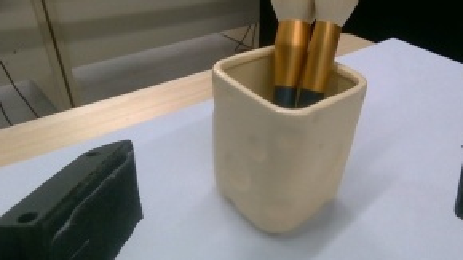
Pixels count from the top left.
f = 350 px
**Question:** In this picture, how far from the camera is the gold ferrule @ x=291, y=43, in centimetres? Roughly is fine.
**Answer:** 24 centimetres.

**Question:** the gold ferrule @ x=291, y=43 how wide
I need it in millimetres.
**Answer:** 22 millimetres.

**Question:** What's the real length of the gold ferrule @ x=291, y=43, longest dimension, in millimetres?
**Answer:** 44 millimetres.

